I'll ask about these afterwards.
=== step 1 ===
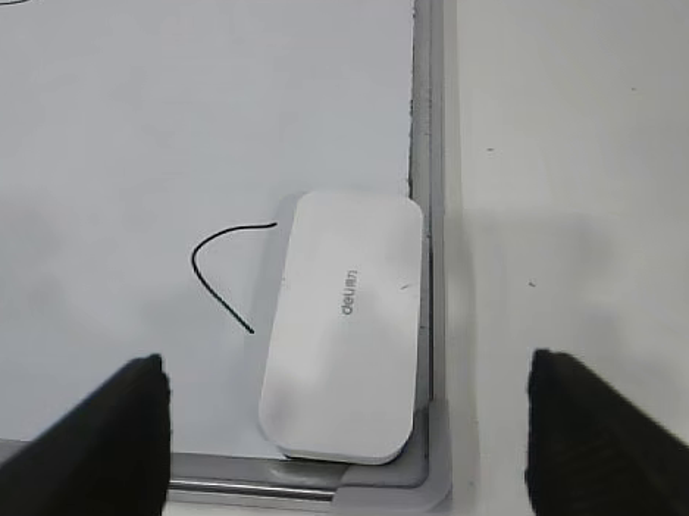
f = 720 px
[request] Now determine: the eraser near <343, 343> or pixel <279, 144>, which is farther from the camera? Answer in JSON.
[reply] {"estimate": "pixel <279, 144>"}
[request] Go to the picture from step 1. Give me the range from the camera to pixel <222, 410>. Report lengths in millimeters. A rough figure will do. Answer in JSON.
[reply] {"estimate_mm": 313}
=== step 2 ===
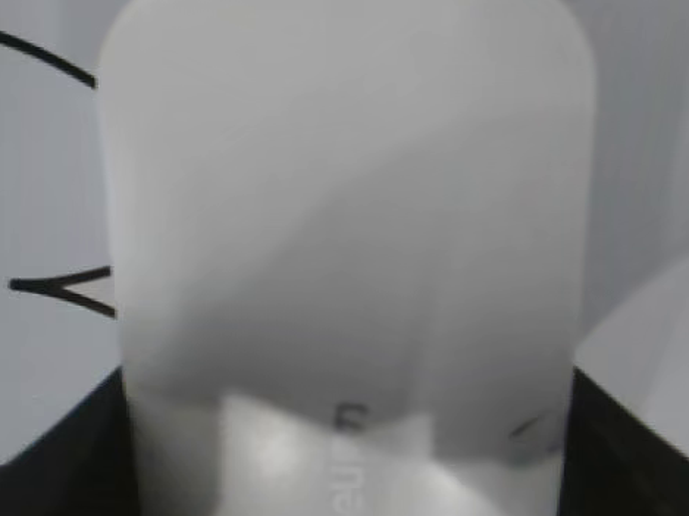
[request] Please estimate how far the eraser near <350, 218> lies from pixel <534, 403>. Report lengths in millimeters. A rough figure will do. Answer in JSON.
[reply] {"estimate_mm": 37}
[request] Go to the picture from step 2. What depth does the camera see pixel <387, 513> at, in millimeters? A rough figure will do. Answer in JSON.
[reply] {"estimate_mm": 100}
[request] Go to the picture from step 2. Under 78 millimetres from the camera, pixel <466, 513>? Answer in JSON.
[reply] {"estimate": false}
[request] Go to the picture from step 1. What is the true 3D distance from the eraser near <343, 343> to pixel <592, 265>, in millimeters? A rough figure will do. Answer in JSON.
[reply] {"estimate_mm": 148}
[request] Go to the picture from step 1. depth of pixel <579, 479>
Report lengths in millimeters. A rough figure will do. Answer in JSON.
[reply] {"estimate_mm": 97}
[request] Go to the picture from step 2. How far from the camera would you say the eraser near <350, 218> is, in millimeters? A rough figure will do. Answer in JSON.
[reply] {"estimate_mm": 91}
